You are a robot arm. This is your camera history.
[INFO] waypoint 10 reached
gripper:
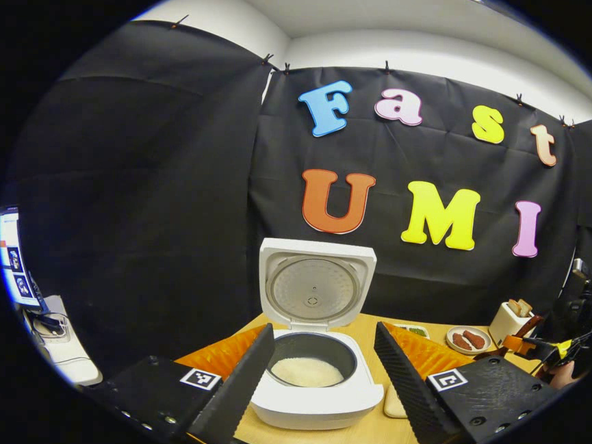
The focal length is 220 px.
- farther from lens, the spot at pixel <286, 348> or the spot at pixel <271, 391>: the spot at pixel <286, 348>
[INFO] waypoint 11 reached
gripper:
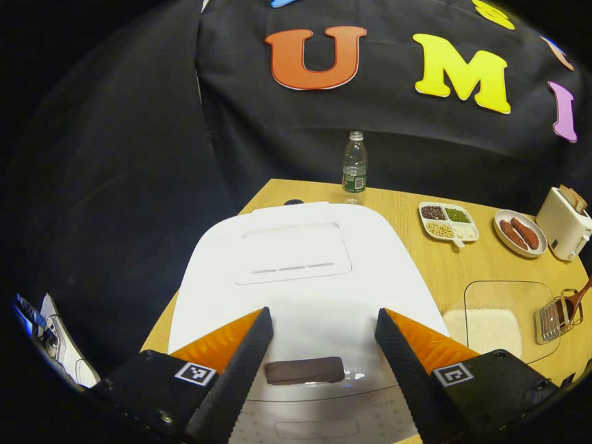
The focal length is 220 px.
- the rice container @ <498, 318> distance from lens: 202 mm
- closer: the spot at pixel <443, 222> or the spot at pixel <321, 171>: the spot at pixel <443, 222>
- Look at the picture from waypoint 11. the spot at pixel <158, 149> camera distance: 537 mm
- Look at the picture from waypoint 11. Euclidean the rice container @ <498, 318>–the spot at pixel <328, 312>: 317 mm
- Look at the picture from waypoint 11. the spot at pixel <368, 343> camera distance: 125 mm
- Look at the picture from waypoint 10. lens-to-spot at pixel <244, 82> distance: 818 mm
